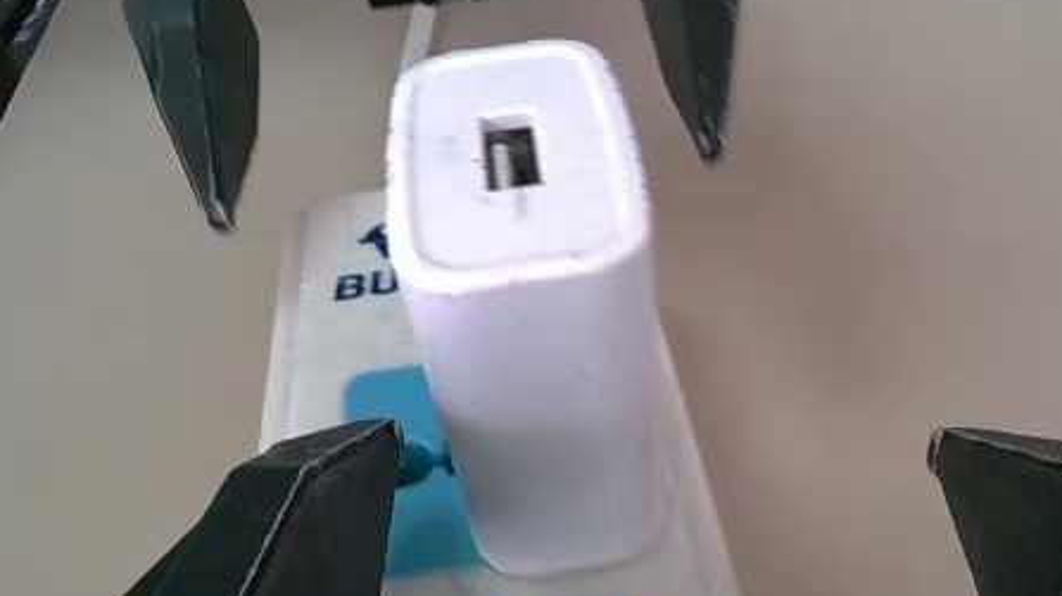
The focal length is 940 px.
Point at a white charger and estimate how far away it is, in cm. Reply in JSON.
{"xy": [516, 179], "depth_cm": 9.7}
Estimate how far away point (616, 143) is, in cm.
10.0
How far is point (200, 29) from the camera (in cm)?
14.1
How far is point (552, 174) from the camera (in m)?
0.096
